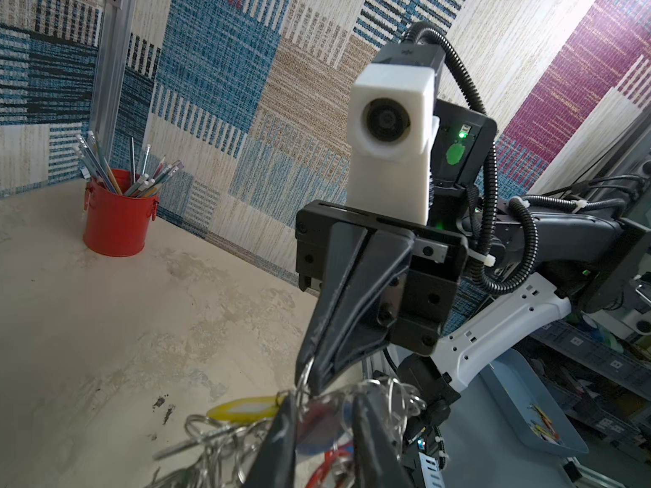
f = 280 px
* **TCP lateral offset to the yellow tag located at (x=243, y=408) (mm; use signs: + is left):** +32
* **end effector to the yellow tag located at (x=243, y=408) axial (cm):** 1.2
